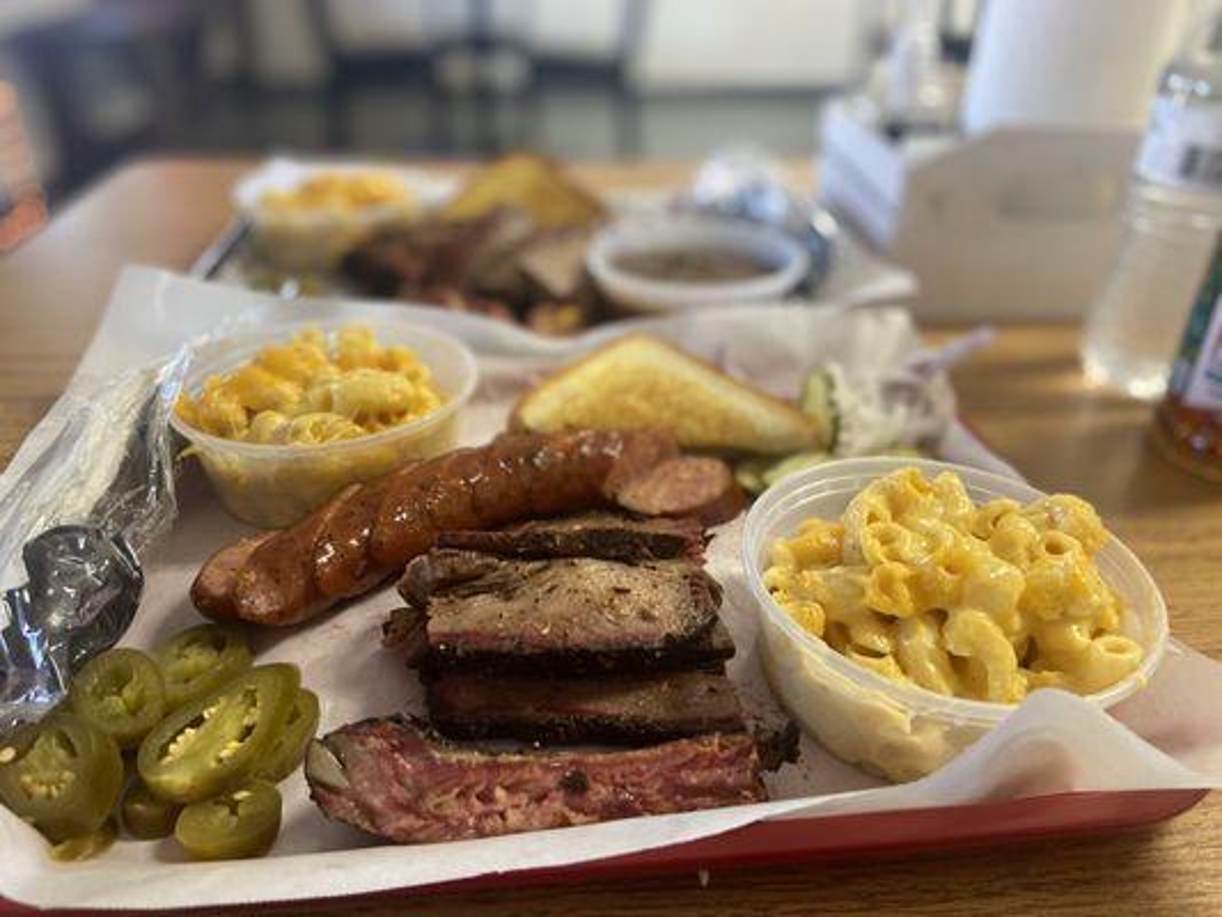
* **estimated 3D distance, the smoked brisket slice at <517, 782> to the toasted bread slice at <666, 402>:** 19.1 cm.
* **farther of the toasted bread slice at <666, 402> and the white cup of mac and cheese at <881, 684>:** The toasted bread slice.
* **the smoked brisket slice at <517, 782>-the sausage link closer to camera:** The smoked brisket slice.
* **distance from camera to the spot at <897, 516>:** 40.3 cm.
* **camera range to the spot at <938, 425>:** 52.3 cm.
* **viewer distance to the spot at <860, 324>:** 57.2 cm.
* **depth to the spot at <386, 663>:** 41.4 cm.
